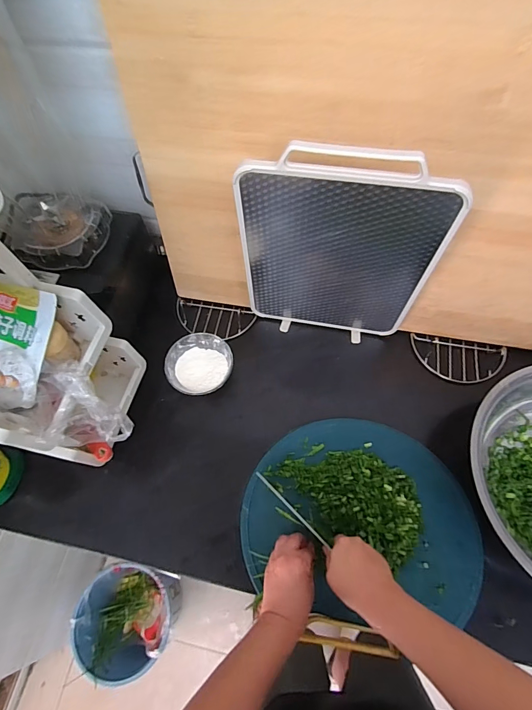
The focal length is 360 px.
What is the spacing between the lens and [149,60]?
42.5 cm

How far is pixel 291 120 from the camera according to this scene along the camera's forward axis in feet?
1.48

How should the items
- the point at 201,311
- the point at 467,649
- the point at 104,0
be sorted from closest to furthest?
the point at 467,649 < the point at 104,0 < the point at 201,311

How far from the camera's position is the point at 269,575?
494 millimetres

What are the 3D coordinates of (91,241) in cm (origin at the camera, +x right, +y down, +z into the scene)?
(-29.7, -19.4, 60.4)

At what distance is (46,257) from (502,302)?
0.78 meters

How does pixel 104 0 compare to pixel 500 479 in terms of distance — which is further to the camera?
pixel 500 479

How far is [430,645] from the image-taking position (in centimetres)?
36.1

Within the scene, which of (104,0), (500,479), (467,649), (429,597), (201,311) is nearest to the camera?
(467,649)

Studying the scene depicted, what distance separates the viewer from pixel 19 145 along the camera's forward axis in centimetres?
58.4

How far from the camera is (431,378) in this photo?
0.68 metres

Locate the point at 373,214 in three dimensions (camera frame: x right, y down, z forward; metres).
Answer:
(0.137, -0.179, 0.451)

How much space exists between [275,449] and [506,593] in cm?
39.3

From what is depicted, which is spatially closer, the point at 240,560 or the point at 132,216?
the point at 240,560

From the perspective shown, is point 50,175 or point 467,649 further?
point 50,175

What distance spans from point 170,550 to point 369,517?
0.32 m

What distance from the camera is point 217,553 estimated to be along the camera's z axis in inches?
22.20

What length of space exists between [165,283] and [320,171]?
18.47 inches

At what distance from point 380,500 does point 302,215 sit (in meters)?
0.44

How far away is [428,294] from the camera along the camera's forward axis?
618mm

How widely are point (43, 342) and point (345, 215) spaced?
42.7 centimetres

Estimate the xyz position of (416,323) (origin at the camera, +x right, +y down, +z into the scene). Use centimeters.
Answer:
(28.7, -6.1, 68.2)

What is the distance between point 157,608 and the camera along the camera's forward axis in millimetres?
1038
